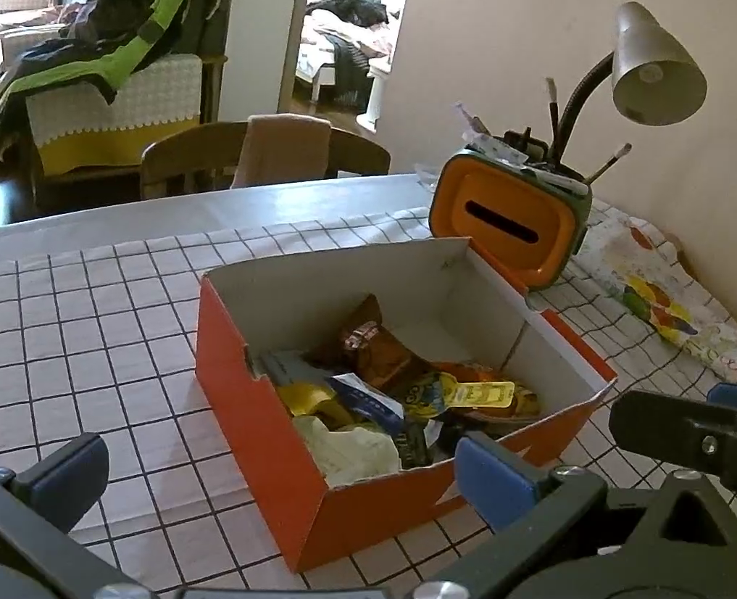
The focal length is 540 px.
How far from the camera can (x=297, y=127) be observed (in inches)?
34.86

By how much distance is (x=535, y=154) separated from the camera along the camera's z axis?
0.679m

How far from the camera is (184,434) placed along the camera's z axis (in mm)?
396

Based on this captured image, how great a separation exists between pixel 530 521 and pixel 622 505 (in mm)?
21

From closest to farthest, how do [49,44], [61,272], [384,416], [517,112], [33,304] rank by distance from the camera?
[384,416] < [33,304] < [61,272] < [517,112] < [49,44]

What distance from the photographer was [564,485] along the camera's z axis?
0.299ft

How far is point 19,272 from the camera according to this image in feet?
1.599

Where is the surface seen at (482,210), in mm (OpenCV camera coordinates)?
(141, -107, 648)

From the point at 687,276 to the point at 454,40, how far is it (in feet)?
2.401

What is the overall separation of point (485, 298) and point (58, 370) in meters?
0.397

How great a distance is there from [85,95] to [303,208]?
1.359 m

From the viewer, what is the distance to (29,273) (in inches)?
19.25

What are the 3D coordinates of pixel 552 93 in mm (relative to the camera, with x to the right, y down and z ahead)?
(232, -248, 606)

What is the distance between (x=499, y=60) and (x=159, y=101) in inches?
51.08

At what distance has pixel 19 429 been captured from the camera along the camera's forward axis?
0.347m

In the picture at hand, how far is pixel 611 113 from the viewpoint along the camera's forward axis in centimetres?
91.7

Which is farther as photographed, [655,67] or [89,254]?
[655,67]

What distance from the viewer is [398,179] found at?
2.850ft

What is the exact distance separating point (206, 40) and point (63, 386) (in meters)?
1.926

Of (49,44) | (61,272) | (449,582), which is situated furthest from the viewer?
(49,44)

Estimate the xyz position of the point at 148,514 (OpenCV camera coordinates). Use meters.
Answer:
(-0.148, 0.150, 0.332)

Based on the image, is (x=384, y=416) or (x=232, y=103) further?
(x=232, y=103)
